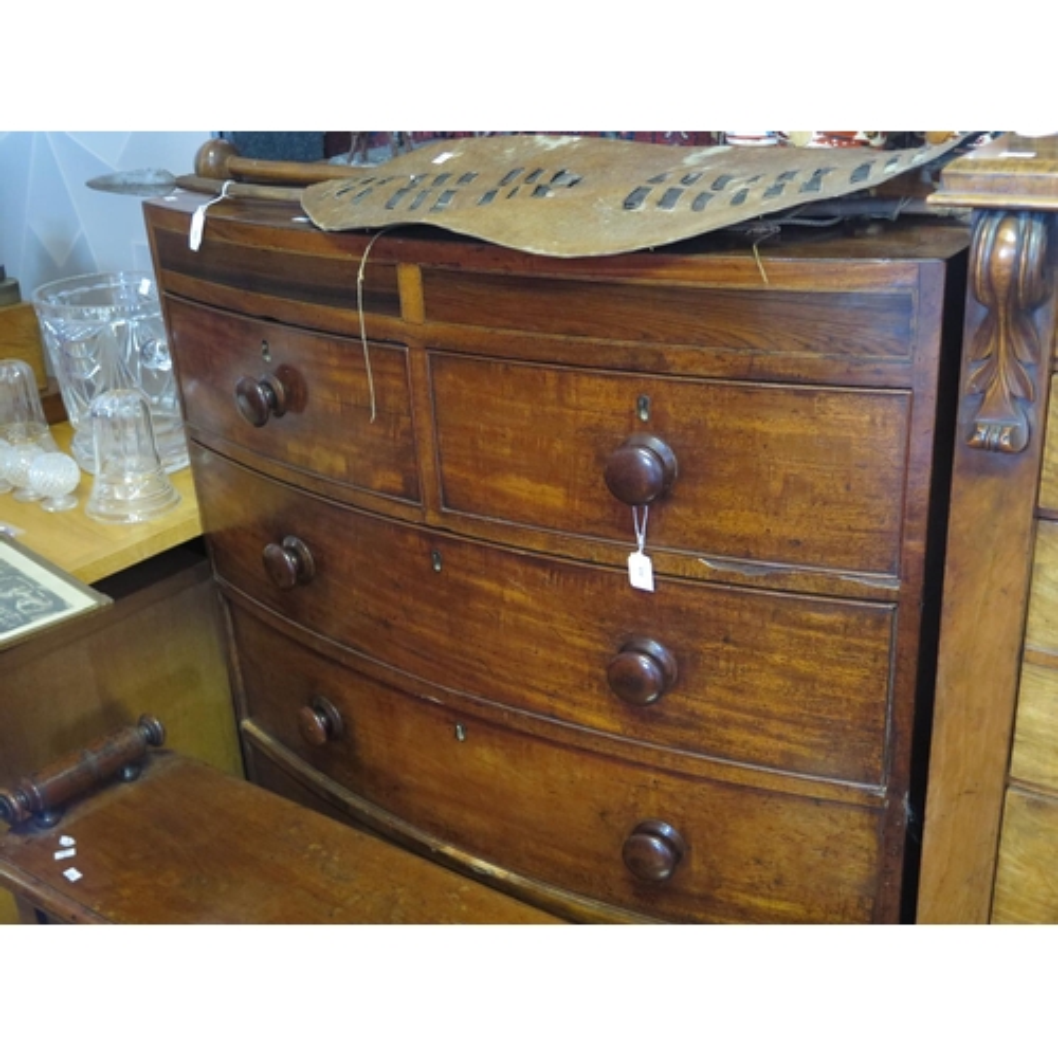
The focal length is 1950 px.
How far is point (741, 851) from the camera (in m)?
2.485
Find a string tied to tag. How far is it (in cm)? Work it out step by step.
Position in the image: (640, 553)
Edges: (640, 508), (642, 589)
Apparent size = sqrt((642 - 640)**2 + (589 - 508)**2) = 81 px
Actual size ~ 9.9 cm
Distance from the camera = focal length * actual size / apparent size = 1950 * 9.9 / 81 = 238.3 cm
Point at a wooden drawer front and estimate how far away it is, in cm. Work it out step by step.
Position in the image: (574, 631)
Edges: (206, 523), (885, 714)
Apparent size = sqrt((885 - 206)**2 + (714 - 523)**2) = 705 px
Actual size ~ 90.9 cm
Distance from the camera = focal length * actual size / apparent size = 1950 * 90.9 / 705 = 251.4 cm
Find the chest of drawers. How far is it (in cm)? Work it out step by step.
Position in the image: (521, 538)
Edges: (166, 316), (915, 722)
Apparent size = sqrt((915 - 166)**2 + (722 - 316)**2) = 852 px
Actual size ~ 107.7 cm
Distance from the camera = focal length * actual size / apparent size = 1950 * 107.7 / 852 = 246.5 cm
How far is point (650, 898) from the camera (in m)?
2.595
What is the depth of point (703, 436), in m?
2.289
